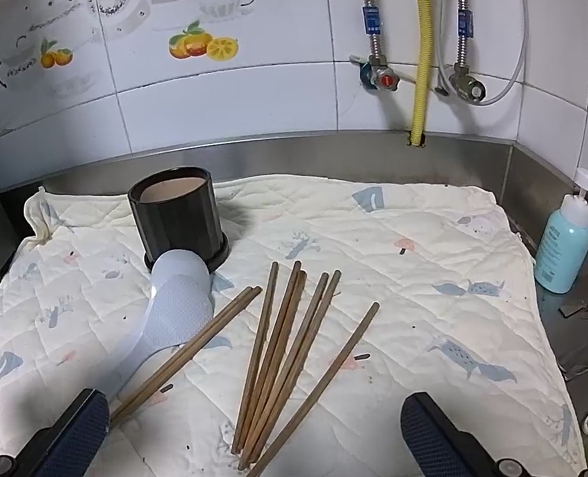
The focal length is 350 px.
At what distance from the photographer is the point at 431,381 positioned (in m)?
0.270

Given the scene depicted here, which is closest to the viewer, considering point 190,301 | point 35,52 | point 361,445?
point 361,445

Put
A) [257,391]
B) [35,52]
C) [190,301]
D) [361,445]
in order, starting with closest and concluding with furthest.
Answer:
[361,445] < [257,391] < [190,301] < [35,52]

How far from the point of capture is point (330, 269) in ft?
1.348

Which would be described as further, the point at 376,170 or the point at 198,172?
the point at 376,170

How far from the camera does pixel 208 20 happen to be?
416 millimetres

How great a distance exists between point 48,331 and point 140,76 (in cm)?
38.9

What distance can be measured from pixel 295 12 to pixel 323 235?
325 millimetres

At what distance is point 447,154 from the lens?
1.675ft

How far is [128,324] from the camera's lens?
1.140 feet

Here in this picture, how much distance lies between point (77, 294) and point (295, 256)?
29.5cm

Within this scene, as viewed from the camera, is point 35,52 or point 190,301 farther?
point 35,52

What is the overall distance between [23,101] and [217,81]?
354 mm

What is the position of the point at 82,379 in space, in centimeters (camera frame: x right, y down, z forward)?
(-21.2, 13.8, 28.1)

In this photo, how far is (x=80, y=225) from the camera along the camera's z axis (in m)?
0.532

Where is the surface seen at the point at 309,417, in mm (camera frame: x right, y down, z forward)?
(15, 142, 250)

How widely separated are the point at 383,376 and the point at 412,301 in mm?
106

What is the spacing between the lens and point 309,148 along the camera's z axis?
0.507 m

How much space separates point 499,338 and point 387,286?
0.140m

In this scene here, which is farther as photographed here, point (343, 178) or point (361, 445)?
point (343, 178)

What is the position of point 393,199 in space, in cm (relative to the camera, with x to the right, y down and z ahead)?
(14.9, -6.1, 50.4)

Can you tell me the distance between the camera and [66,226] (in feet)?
1.753

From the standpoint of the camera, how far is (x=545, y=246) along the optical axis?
366 mm
